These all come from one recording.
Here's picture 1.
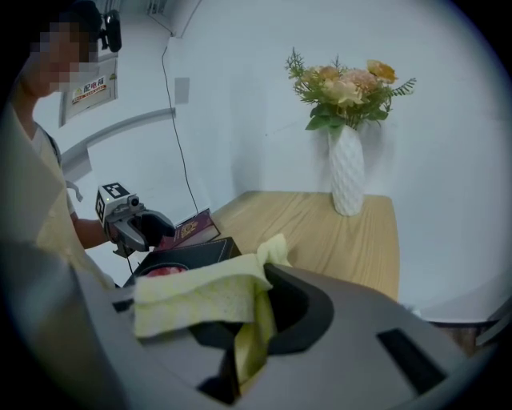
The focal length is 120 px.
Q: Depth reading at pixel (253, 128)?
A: 44.1 cm
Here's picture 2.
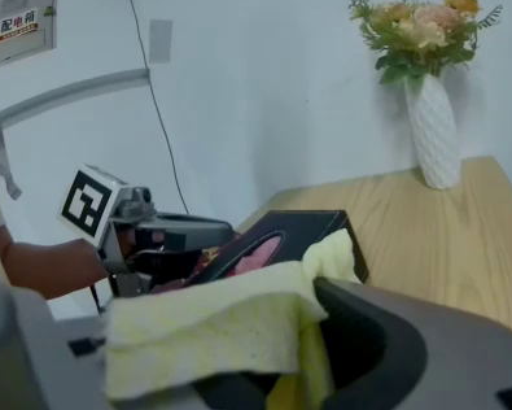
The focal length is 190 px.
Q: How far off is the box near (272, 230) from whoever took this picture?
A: 21.6 cm
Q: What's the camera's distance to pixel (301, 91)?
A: 44.1 cm
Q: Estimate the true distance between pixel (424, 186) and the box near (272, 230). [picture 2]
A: 28.8 cm
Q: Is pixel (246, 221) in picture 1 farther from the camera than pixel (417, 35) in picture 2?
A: yes
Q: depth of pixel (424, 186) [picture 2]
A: 26.4 cm
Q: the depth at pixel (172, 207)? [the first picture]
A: 75.5 cm
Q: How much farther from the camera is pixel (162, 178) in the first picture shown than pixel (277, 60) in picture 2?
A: 24.8 cm
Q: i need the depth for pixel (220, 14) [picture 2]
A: 48.7 cm
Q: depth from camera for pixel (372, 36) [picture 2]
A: 18.6 cm
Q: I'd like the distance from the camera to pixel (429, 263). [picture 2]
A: 16.0 cm
